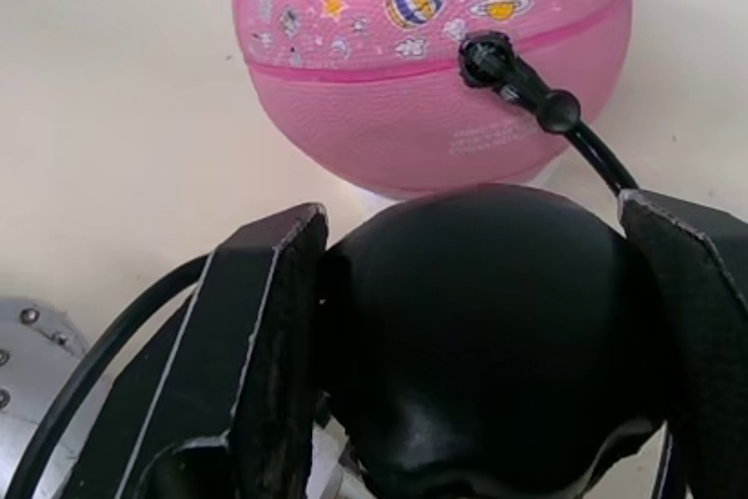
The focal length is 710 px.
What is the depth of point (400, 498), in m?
0.072
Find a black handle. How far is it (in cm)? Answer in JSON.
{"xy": [487, 332], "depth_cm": 7.7}
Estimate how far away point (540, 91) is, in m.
0.244
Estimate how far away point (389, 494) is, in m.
0.072
